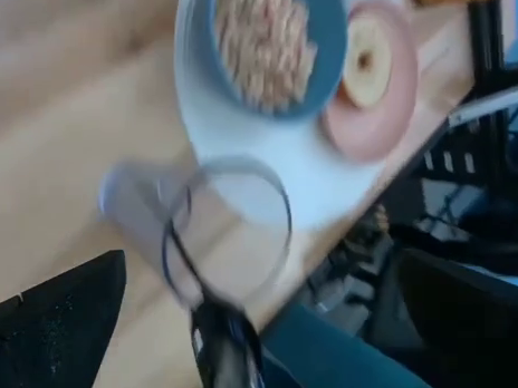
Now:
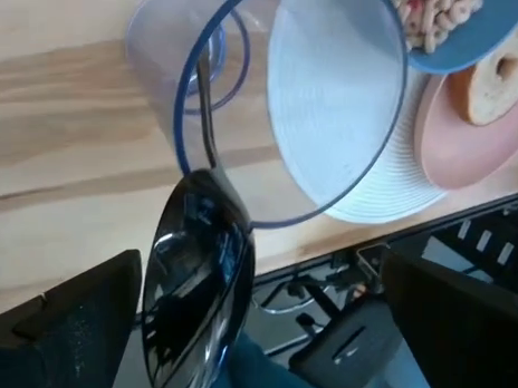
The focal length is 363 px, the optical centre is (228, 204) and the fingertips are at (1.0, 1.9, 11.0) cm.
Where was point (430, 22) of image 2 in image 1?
[290, 83]
